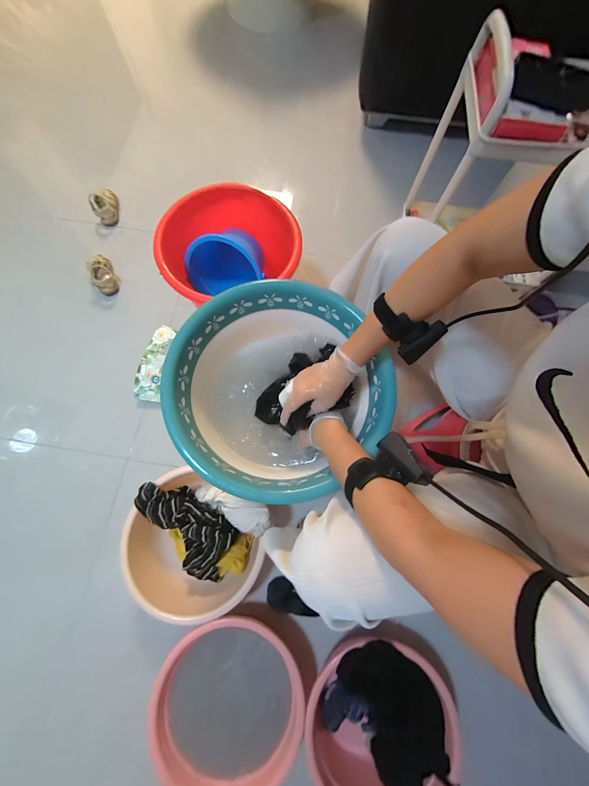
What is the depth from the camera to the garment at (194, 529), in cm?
64.6
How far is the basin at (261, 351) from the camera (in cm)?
48.7
